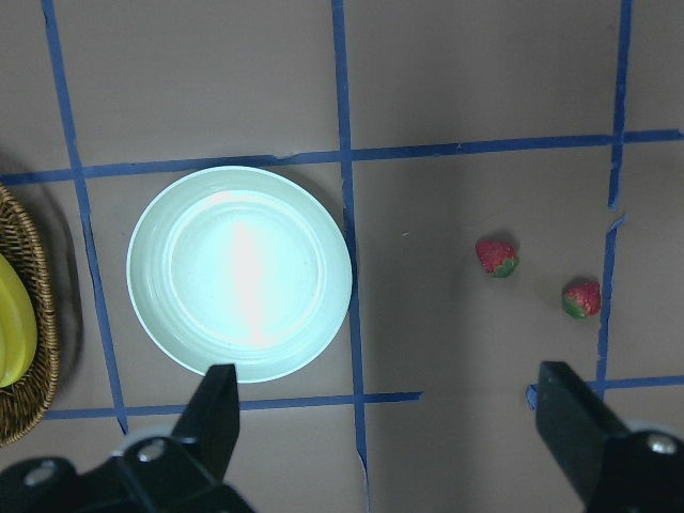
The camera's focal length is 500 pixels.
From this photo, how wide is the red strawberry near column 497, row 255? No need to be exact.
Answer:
3 cm wide.
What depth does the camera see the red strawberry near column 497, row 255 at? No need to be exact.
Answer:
The red strawberry near column 497, row 255 sits about 44 cm away.
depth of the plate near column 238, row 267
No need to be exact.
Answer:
Its depth is about 46 cm.
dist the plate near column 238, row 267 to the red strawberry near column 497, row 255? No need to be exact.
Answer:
Straight line: 23 cm.
